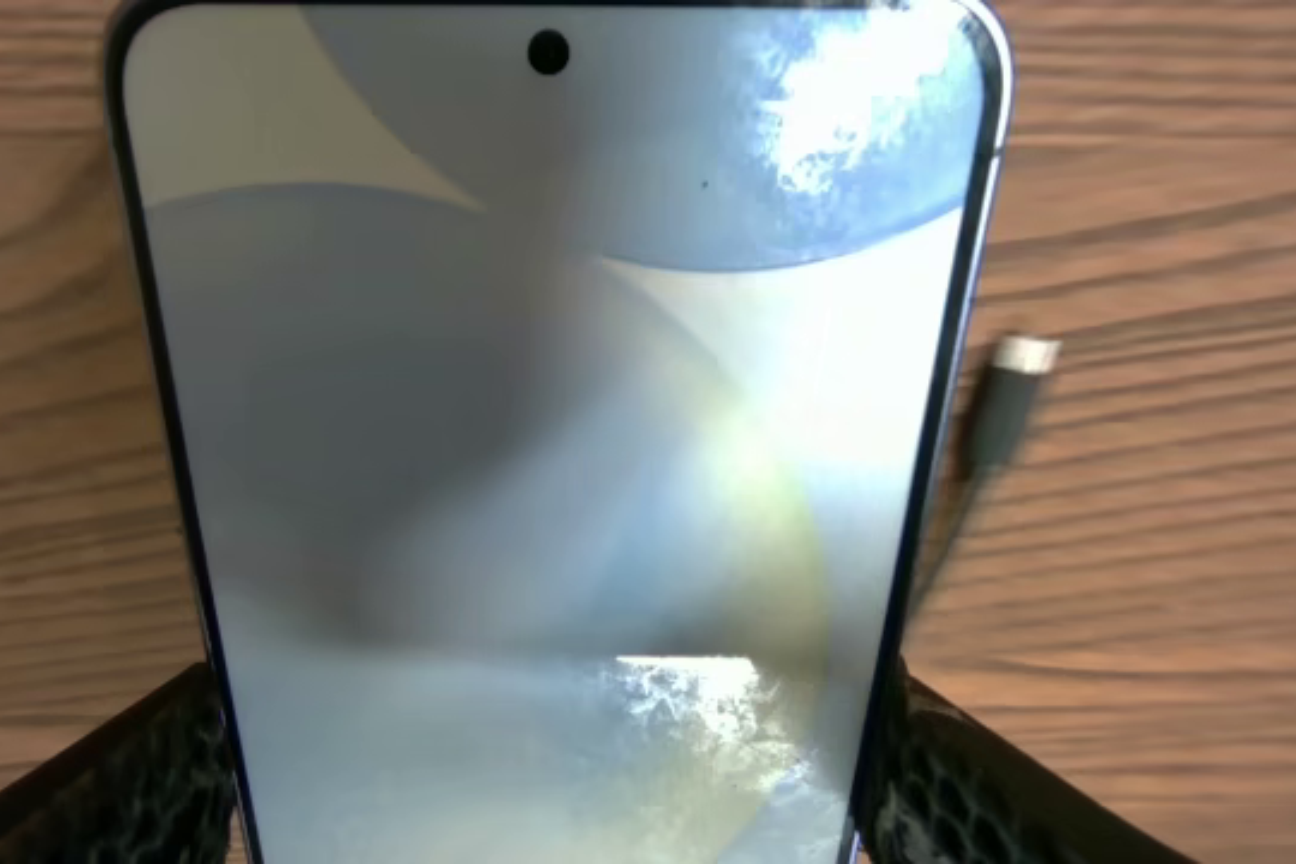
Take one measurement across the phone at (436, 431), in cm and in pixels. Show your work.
Real size ≈ 7.2 cm
Edges: (166, 431), (937, 431)
Apparent size = 937 − 166 = 771 px
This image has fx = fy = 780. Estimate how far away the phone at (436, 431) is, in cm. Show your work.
Distance = focal length × real size ÷ apparent size = 780 × 7.2 ÷ 771 = 7.3 cm
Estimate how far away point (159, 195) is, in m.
0.067
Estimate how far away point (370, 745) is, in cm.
8.4
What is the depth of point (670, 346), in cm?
7.0
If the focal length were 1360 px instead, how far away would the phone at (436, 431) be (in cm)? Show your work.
Distance = focal length × real size ÷ apparent size = 1360 × 7.2 ÷ 771 = 12.7 cm
